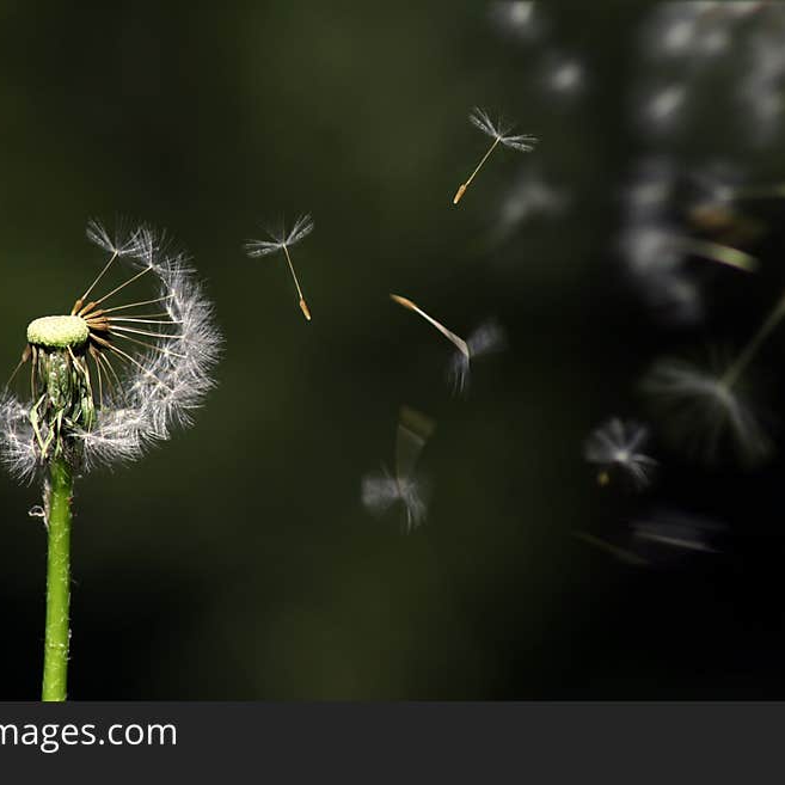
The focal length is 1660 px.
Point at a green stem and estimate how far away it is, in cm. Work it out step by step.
Pixel: (56, 582)
Edges: (56, 699), (59, 458)
Span in the image = √((59 − 56)² + (699 − 458)²) = 241 px
Actual span ≈ 4.0 cm
Distance from the camera = focal length × actual span / span in the image = 1660 × 4.0 / 241 = 27.6 cm
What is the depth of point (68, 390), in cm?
27.5
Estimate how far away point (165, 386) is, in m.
0.308
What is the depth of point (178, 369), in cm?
31.0
